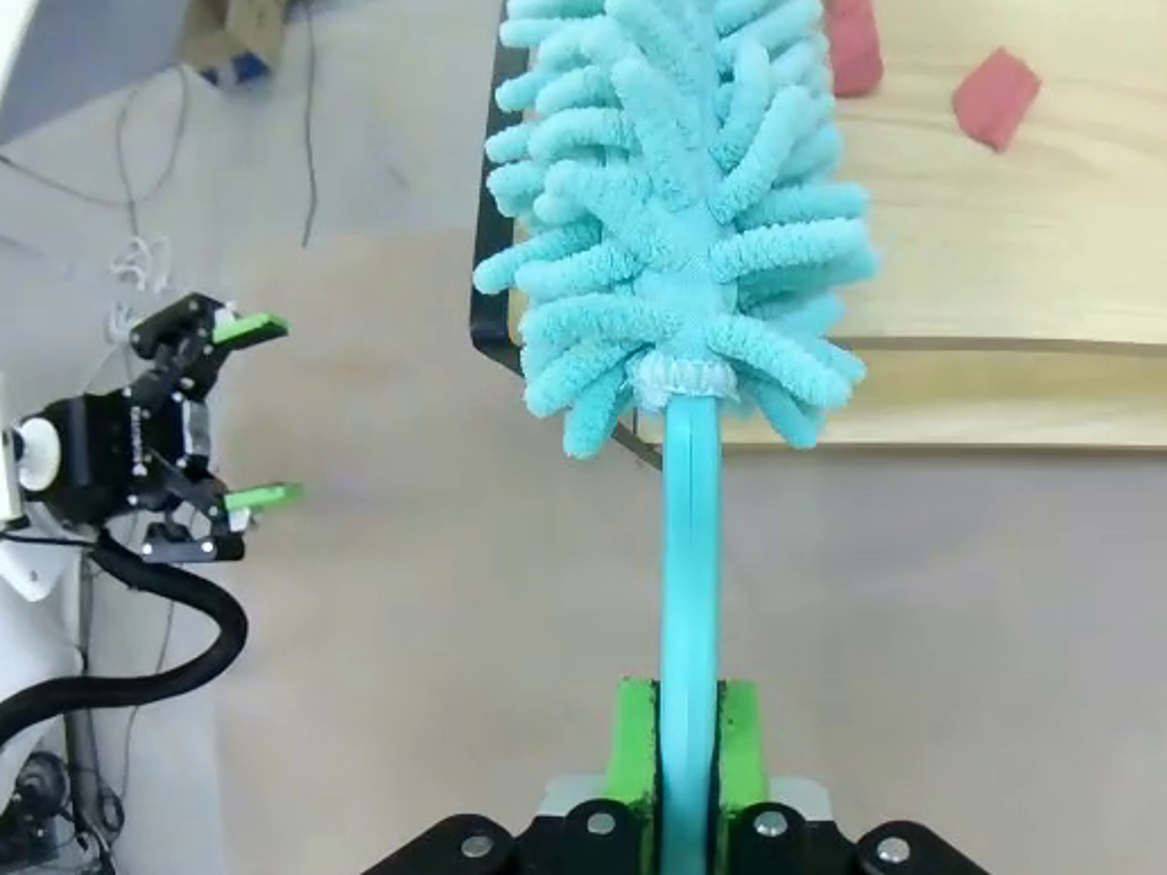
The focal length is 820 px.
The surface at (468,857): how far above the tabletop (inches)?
4.8 in

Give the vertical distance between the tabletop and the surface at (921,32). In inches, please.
0.0 in

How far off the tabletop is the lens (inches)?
8.6 in

